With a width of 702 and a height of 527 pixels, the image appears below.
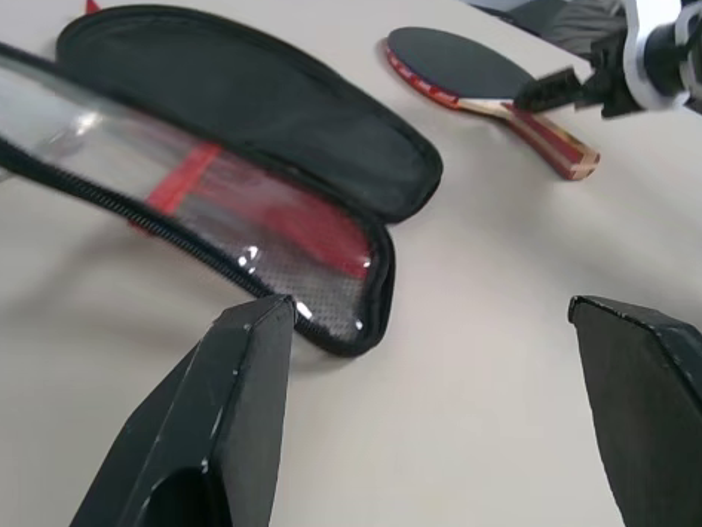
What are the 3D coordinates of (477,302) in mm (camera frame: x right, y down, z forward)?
(69, 21, 314)

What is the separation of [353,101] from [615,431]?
0.382 m

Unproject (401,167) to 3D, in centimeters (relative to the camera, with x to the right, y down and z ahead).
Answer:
(3.4, -6.3, 38.4)

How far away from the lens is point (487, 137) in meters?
0.463

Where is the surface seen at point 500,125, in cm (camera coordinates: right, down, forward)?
(12.6, -11.6, 48.4)

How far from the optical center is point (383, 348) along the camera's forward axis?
27.5 centimetres

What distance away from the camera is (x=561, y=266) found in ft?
1.175

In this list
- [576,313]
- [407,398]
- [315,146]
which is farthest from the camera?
[315,146]

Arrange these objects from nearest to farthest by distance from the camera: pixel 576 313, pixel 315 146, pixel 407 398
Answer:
pixel 576 313 < pixel 407 398 < pixel 315 146

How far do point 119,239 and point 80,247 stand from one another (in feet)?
0.055

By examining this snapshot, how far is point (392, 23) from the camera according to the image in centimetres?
60.2

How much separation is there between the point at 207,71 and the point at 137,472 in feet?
1.265

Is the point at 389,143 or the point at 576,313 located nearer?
the point at 576,313

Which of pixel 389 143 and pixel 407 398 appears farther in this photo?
pixel 389 143

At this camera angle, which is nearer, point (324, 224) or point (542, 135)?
point (324, 224)

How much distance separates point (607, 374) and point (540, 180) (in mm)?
368

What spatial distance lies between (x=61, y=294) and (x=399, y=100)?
1.028 ft

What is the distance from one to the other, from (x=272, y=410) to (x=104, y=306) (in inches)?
7.63

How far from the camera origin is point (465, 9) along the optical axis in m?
0.703

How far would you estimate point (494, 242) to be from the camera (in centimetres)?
36.1

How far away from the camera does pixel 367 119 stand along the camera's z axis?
0.422m

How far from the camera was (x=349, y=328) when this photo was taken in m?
0.261

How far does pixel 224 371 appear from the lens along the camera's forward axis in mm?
70
